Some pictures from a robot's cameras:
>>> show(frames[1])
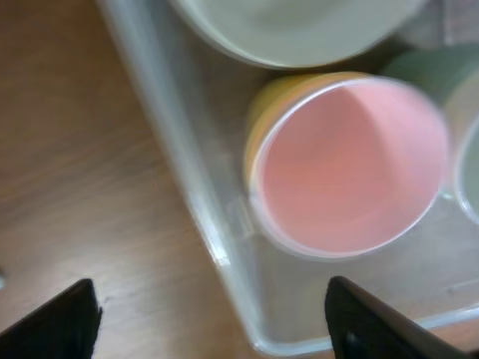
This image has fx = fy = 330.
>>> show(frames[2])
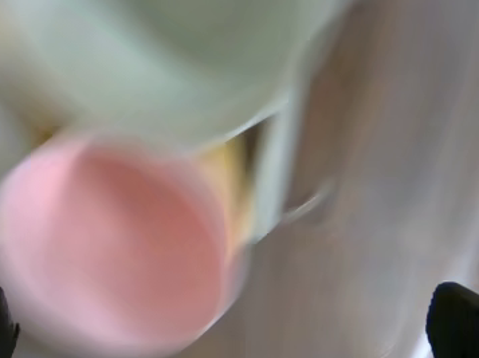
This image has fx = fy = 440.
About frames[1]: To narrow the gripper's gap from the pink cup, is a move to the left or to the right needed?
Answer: Right.
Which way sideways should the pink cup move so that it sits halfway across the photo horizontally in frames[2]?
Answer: Right.
